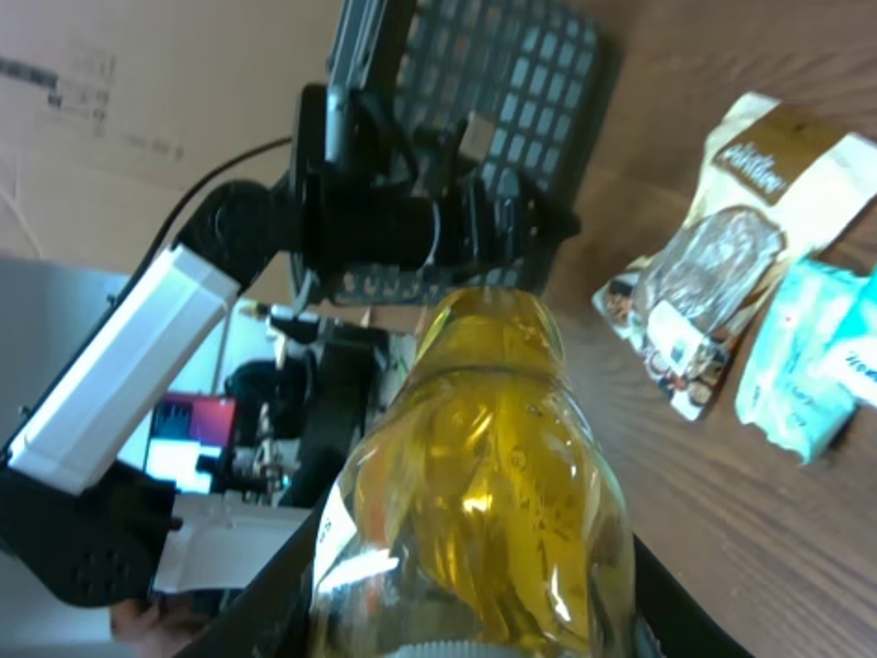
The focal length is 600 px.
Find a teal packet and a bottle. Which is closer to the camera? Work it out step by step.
Teal packet: pixel (796, 404), depth ≈ 36.7 cm
Bottle: pixel (474, 545), depth ≈ 7.6 cm
Depths: 7.6 < 36.7
Answer: bottle
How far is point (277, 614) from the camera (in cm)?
7.6
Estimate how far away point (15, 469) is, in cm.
38.6
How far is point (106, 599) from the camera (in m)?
0.42
